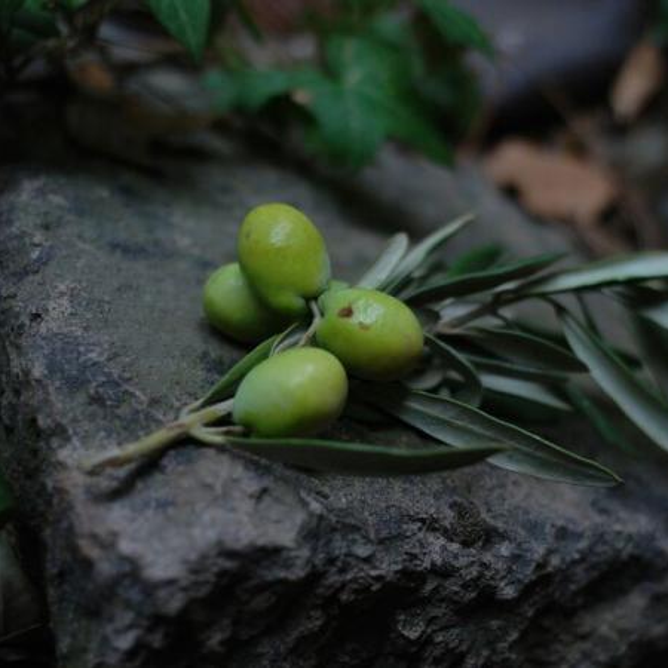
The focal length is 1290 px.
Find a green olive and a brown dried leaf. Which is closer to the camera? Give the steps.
Green olive: pixel (291, 394), depth ≈ 23.3 cm
Brown dried leaf: pixel (552, 181), depth ≈ 46.8 cm
Compare the depths: 23.3 < 46.8
Closer to the camera: green olive
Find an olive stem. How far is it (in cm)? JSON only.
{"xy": [158, 438], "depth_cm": 23.5}
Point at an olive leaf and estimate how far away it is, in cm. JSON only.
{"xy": [361, 454], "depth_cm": 23.5}
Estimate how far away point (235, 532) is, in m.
0.232
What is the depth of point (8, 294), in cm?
27.0
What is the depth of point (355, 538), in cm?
24.7
